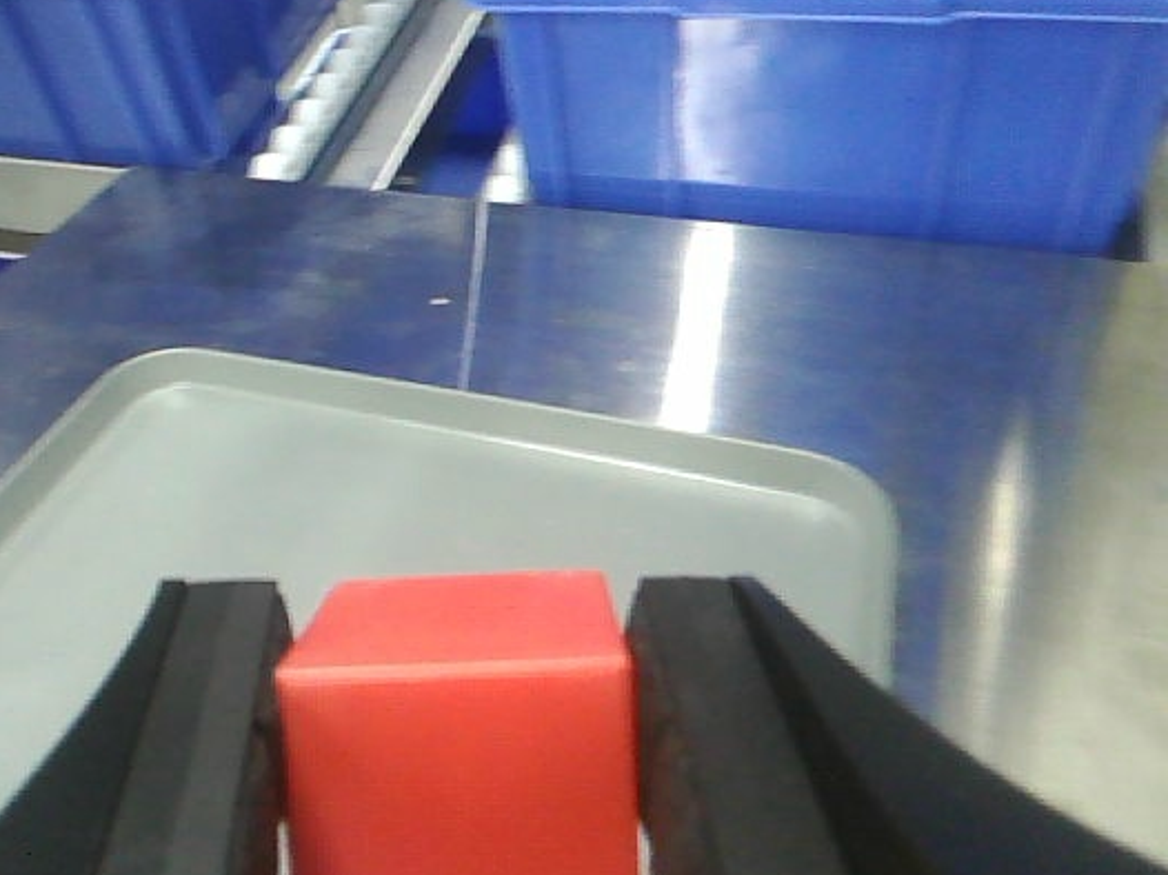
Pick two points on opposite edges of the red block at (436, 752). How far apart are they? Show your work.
Real span ~ 3.2 cm
Edges: (286, 756), (633, 747)
Span in pixels = sqrt((633 - 286)**2 + (756 - 747)**2) = 347 px
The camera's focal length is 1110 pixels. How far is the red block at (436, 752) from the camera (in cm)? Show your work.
Distance from the camera = focal length * real span / span in pixels = 1110 * 3.2 / 347 = 10.2 cm
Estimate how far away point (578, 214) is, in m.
0.61
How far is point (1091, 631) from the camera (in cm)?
36.9
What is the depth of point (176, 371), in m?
0.51
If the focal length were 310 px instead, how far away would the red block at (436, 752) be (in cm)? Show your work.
Distance from the camera = focal length * real span / span in pixels = 310 * 3.2 / 347 = 2.9 cm
